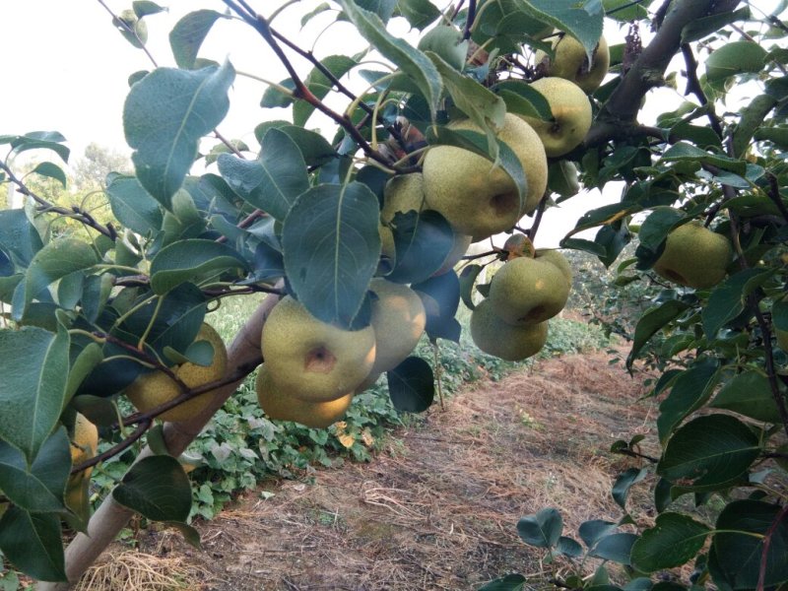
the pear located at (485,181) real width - 7.8 centimeters
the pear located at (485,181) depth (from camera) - 43.4 centimeters
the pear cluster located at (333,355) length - 12.9 centimeters
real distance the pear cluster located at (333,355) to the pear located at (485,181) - 15.2 centimeters
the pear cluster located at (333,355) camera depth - 45.2 centimeters
